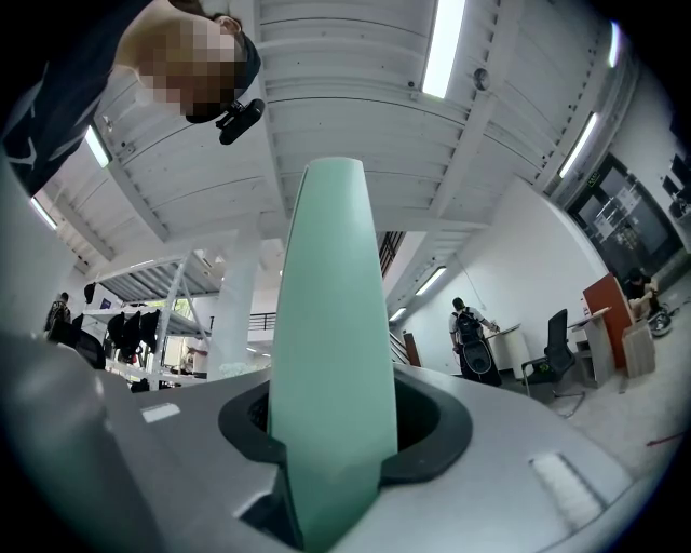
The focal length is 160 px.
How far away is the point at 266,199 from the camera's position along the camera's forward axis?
1.686m

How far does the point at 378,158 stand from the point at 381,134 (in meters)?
0.249

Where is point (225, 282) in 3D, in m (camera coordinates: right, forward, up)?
(-1.102, 1.303, -0.029)

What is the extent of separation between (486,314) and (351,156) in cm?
318.3

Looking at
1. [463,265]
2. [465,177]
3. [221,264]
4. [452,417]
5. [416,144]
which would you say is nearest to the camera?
[452,417]

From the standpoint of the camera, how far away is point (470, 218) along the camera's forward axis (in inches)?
82.99

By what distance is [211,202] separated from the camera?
1.518 meters

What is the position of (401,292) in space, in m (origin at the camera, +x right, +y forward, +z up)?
(1.381, 3.956, -0.321)

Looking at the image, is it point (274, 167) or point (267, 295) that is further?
point (267, 295)

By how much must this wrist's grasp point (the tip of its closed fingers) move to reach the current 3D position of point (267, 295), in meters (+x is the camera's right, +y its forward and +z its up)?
(-3.600, 6.995, -0.688)

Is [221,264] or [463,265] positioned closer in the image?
[463,265]

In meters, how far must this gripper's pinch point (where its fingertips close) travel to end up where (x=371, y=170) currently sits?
1.948

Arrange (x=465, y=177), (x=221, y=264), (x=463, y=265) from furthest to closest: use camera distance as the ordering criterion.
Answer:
1. (x=221, y=264)
2. (x=463, y=265)
3. (x=465, y=177)

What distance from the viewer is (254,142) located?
113.3 cm

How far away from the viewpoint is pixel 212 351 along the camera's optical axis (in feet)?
3.259

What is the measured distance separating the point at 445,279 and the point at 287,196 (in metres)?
3.487

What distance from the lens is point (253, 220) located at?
174.3 centimetres

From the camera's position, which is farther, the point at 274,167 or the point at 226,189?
the point at 226,189

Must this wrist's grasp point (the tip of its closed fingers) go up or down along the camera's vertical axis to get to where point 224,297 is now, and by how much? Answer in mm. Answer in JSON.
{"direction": "down", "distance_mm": 106}

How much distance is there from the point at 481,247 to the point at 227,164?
3.810 m

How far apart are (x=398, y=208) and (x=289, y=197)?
1.385 meters

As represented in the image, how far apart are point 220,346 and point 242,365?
977 mm

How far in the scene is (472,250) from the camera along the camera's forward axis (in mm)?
2584

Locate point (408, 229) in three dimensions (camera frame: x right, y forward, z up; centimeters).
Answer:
(84.6, 207.0, 66.9)

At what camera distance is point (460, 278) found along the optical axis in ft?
9.613

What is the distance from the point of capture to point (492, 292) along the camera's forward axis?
2.203m

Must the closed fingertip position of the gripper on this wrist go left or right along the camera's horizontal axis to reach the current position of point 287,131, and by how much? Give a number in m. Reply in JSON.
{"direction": "left", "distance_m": 0.513}
